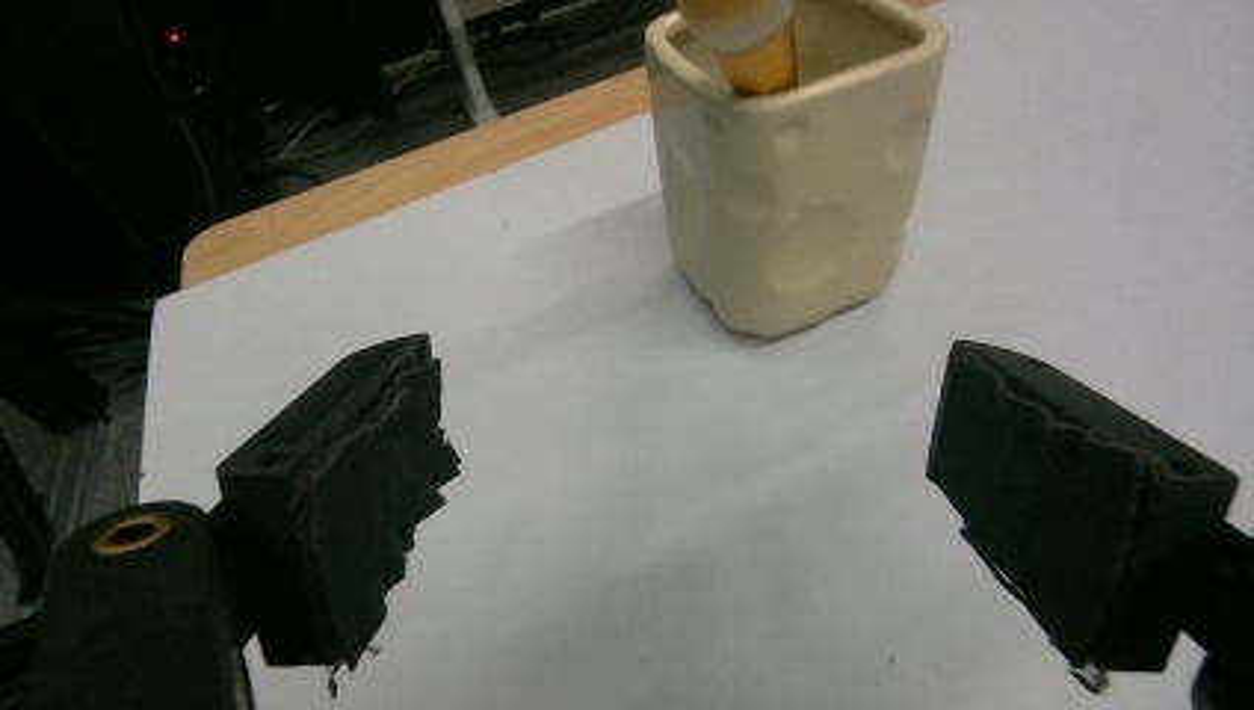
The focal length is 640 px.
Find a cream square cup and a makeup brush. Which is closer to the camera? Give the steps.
Cream square cup: at (791, 167), depth ≈ 19.9 cm
Makeup brush: at (743, 31), depth ≈ 16.6 cm
Compare the depths: 16.6 < 19.9
Closer to the camera: makeup brush
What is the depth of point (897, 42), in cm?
21.5
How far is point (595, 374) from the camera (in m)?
0.269
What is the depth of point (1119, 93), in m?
0.343
